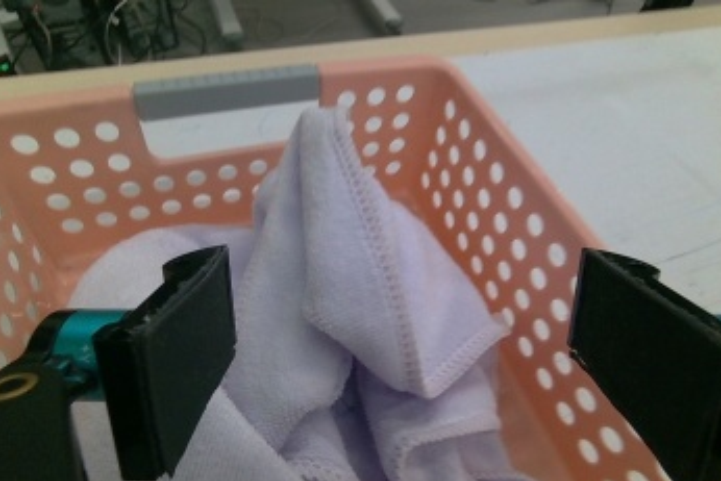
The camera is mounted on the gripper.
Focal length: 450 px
From one end to the other, the grey handle is roughly 8 cm.
The camera sees the grey handle at a depth of 19 cm.
